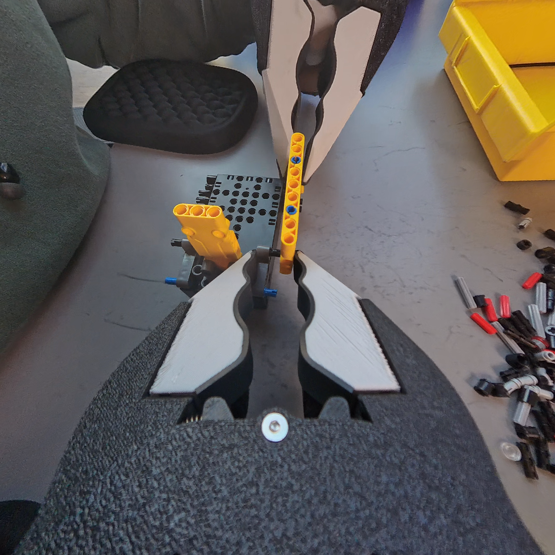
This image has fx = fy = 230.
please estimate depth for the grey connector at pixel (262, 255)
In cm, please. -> 14.6 centimeters.
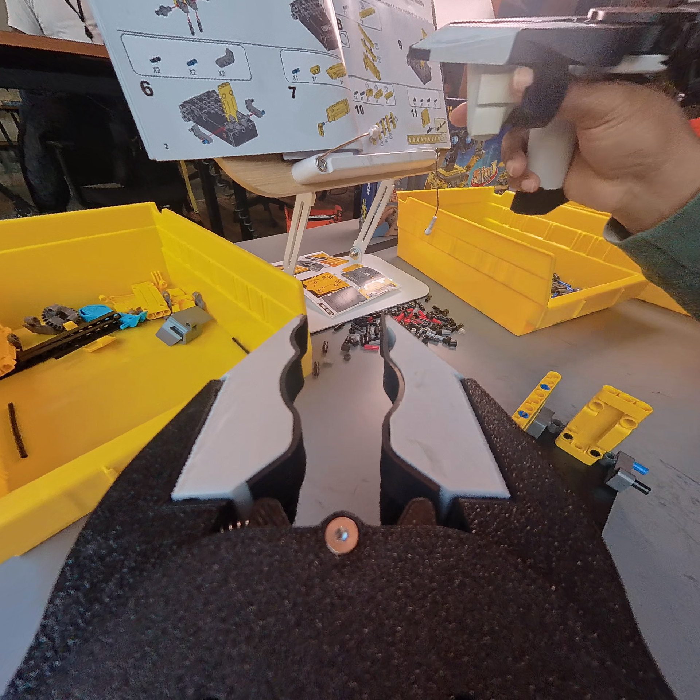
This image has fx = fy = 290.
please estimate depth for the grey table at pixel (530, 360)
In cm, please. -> 31.6 centimeters.
